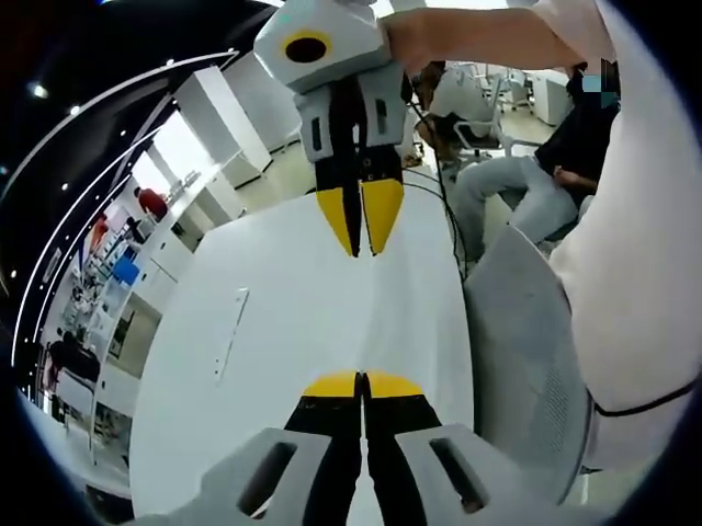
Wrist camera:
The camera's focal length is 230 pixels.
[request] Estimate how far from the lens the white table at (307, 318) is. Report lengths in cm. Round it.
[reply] approximately 51 cm
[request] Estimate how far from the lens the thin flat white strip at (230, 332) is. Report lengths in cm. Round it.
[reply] approximately 56 cm
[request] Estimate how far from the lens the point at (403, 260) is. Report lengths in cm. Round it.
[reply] approximately 52 cm
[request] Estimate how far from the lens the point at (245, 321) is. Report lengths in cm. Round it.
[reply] approximately 57 cm
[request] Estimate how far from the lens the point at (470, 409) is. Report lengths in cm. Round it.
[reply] approximately 28 cm
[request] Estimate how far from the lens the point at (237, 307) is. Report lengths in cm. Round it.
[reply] approximately 62 cm
